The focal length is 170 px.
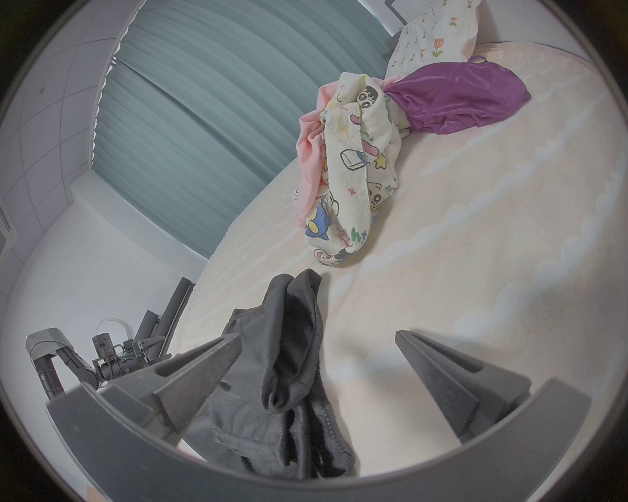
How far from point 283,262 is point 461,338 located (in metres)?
0.245

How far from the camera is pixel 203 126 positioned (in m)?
1.158

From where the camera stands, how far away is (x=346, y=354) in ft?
0.381

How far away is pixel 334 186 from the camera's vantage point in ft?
0.468

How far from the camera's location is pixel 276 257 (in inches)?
12.12

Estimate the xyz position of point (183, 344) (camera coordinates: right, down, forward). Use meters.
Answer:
(-0.513, 0.368, 0.508)

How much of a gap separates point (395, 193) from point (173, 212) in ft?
8.429

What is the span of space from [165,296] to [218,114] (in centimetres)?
226.8

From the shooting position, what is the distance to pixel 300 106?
109.3 cm

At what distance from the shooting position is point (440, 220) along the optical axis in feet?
0.391

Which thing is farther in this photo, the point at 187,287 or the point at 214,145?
the point at 187,287

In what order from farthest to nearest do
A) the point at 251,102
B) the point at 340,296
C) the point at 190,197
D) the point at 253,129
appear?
1. the point at 190,197
2. the point at 253,129
3. the point at 251,102
4. the point at 340,296

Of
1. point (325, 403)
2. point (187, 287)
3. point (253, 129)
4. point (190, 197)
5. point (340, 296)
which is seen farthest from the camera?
point (187, 287)

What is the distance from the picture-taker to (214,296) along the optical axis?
0.504 m

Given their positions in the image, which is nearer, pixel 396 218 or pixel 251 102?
pixel 396 218

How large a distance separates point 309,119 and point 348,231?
0.617 ft

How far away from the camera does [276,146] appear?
4.364 ft

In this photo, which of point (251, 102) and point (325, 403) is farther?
point (251, 102)

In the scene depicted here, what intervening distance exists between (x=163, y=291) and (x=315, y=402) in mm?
2699

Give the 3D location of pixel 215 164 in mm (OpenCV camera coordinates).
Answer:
(-989, -864, 1433)

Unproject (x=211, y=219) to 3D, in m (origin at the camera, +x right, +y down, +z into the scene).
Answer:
(-1.302, -0.401, 1.927)

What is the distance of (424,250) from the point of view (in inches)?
4.62

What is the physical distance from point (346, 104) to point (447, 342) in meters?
0.255
